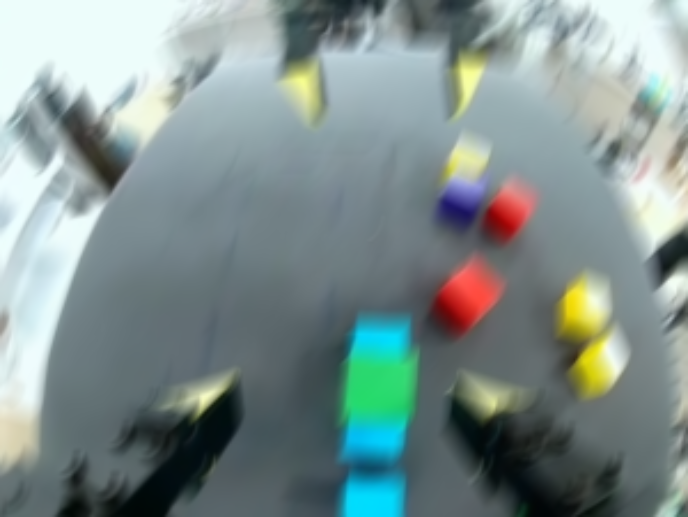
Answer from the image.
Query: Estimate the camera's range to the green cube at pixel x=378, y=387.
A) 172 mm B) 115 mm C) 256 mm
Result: B
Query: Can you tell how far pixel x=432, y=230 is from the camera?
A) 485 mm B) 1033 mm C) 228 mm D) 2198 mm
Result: C
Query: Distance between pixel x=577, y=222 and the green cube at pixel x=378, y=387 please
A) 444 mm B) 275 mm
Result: B
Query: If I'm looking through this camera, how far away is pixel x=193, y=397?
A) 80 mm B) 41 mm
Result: A
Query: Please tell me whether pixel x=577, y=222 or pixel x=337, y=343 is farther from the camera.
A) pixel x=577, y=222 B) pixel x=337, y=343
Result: A
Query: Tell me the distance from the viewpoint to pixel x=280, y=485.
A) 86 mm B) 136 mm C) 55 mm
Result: B
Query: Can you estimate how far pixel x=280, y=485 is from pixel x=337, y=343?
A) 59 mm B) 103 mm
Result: B
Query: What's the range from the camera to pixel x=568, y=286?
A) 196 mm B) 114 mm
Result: A
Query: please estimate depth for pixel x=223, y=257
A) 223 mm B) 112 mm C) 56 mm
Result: A
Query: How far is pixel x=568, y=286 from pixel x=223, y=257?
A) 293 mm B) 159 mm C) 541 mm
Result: A
